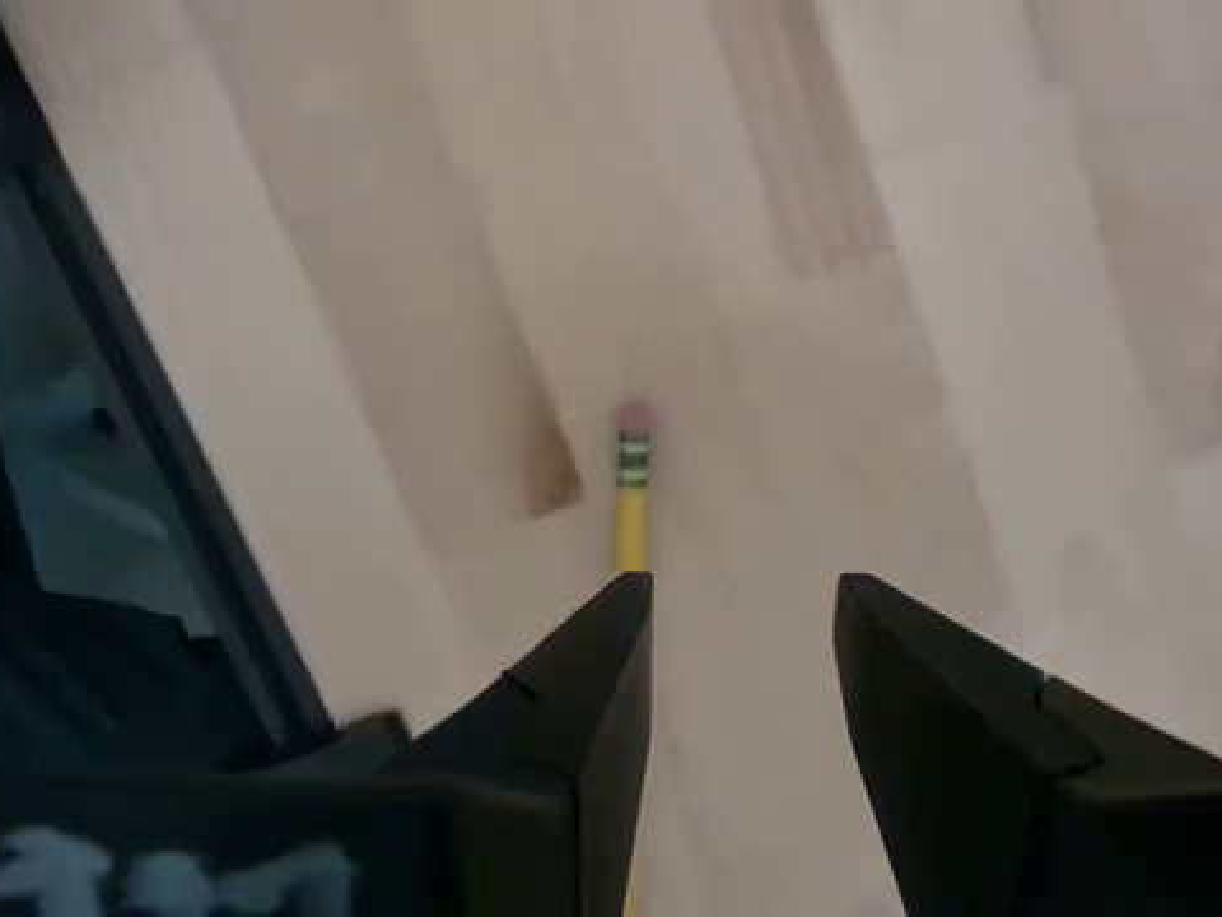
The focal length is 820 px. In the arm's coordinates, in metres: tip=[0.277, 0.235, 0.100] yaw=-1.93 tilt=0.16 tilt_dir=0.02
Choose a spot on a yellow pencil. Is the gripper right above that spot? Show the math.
Yellow pencil: pixel (630, 500)
Spot straight below the gripper: (727, 450)
Offset right in the picture ≈ -0.025 m
Offset up in the picture ≈ -0.013 m
Picture right, in the arm's axes = (cos(yaw), sin(yaw)) = (cos(-1.93), sin(-1.93)) = (-0.352, -0.936)
Picture up, in the arm's axes = (-sin(yaw), cos(yaw)) = (0.936, -0.352)
Move = offset right × picture right + offset up × picture up = -0.025 × (-0.352, -0.936) + (-0.013) × (0.936, -0.352) = (-0.003, 0.028) m
Target = tip + move = (0.277, 0.235) + (-0.003, 0.028) = (0.274, 0.263) m
Distance to move = √((-0.003)² + 0.028²) = 0.028 m
Lined up (within 0.02 m)? 0.028 ≥ 0.02, so no
